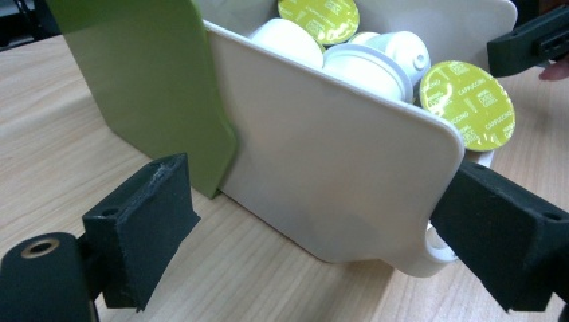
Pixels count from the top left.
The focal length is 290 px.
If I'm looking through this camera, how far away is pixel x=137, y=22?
12.7 cm
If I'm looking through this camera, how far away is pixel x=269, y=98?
9.6 cm
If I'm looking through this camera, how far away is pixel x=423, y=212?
8.6 cm
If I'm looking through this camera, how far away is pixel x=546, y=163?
23.2 cm
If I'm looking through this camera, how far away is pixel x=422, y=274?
10.5 cm
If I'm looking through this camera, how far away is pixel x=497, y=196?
6.7 cm
